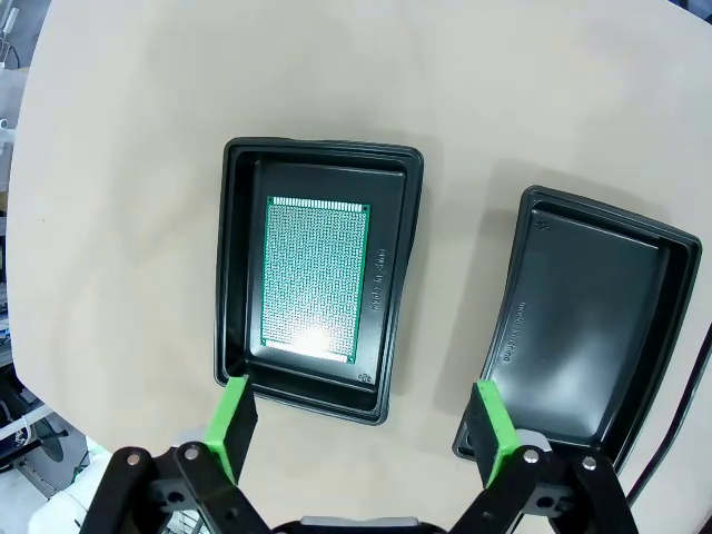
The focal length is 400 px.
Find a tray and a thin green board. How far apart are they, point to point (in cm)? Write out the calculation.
Tray: at (602, 275), depth ≈ 24.2 cm
Thin green board: at (315, 238), depth ≈ 28.9 cm
Offset across the image ≈ 20.4 cm
Depth offset = 28.9 - 24.2 = 4.7 cm
Distance = √(offset across the image² + depth offset²) = √(20.4² + 4.7²) = 20.9 cm
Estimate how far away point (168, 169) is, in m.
0.31
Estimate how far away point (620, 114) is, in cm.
21.9
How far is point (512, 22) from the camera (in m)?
0.23
